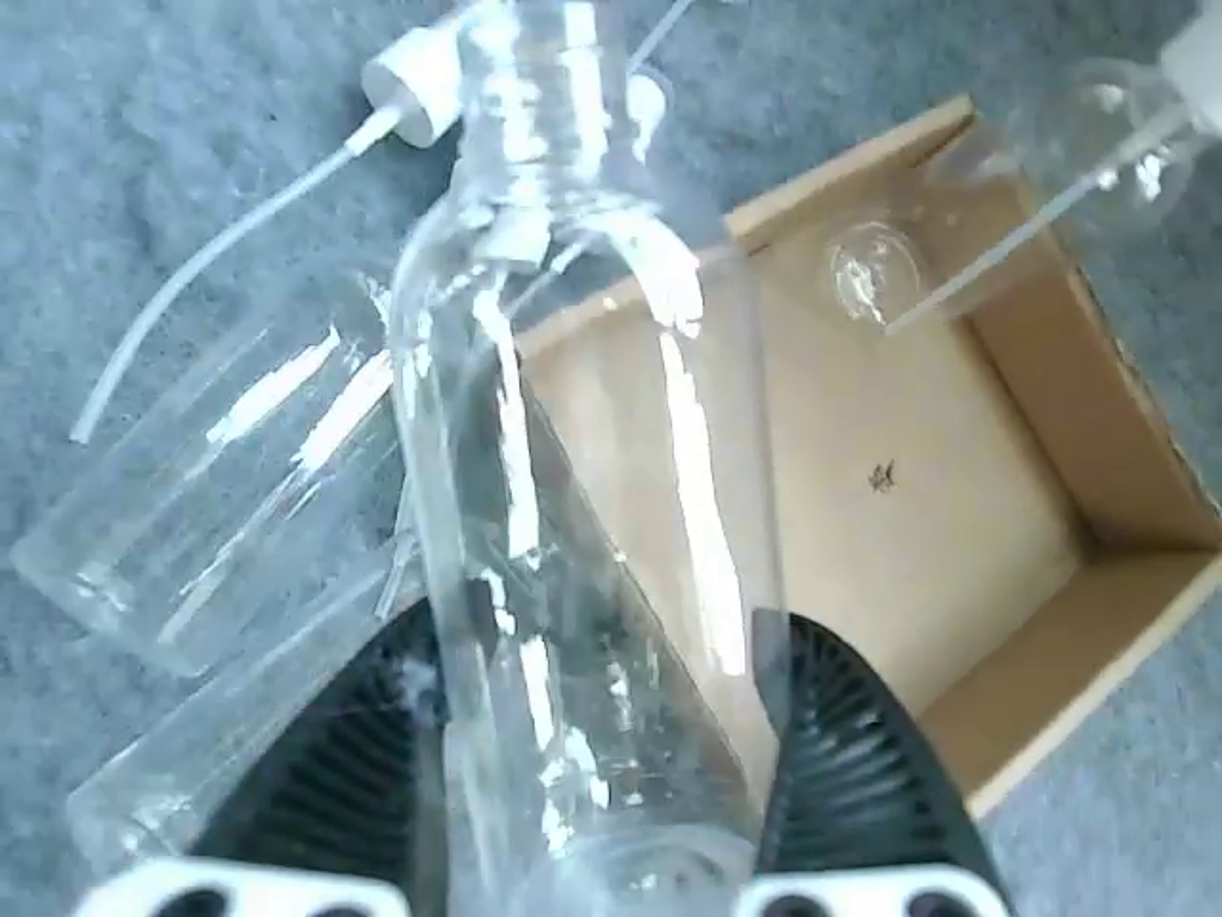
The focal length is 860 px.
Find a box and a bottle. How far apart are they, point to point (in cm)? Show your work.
Box: pixel (999, 524), depth ≈ 26.8 cm
Bottle: pixel (1104, 144), depth ≈ 17.7 cm
Offset across the image ≈ 8.6 cm
Depth offset = 26.8 - 17.7 = 9.1 cm
Distance = √(offset across the image² + depth offset²) = √(8.6² + 9.1²) = 12.5 cm
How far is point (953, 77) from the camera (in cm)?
29.1
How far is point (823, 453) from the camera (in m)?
0.251
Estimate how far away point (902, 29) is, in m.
0.287
